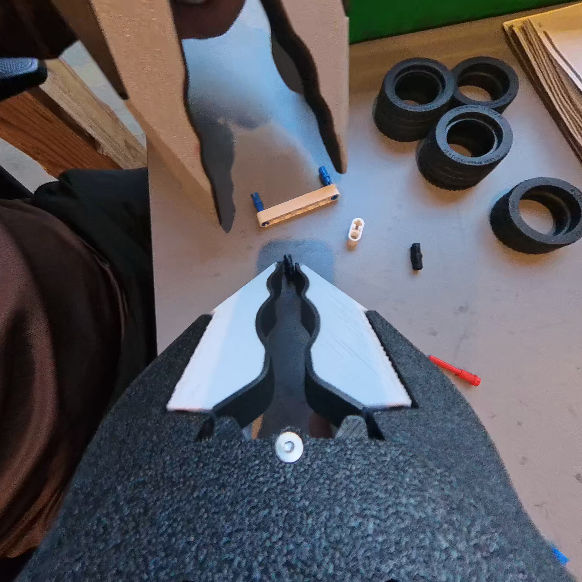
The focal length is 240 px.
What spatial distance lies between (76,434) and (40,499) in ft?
0.169

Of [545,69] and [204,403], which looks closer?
[204,403]

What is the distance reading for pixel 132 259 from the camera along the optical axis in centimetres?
27.1

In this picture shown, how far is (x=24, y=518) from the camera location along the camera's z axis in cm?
18.6

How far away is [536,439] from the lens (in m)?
0.124

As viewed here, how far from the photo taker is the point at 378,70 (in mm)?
182

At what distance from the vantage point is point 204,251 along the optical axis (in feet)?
0.536

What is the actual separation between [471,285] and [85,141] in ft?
2.844

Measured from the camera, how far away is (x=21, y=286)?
16.8 cm

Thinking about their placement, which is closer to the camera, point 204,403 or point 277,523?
point 277,523

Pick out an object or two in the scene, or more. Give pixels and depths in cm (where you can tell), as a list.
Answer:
- small black pin [287,264]
- small white connector [356,232]: 14.9 cm
- red axle [466,376]: 12.9 cm
- manual [548,72]: 15.8 cm
- loose black pin [416,256]: 14.6 cm

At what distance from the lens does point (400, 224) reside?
0.511 ft

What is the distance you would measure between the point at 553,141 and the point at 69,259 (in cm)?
37.4

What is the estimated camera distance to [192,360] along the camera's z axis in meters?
0.076

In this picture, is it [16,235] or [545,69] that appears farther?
[16,235]

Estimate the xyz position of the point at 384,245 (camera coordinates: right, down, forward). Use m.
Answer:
(0.059, -0.029, 0.154)

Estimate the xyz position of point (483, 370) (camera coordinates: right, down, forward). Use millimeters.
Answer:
(105, 43, 134)

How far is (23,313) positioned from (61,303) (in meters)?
0.028
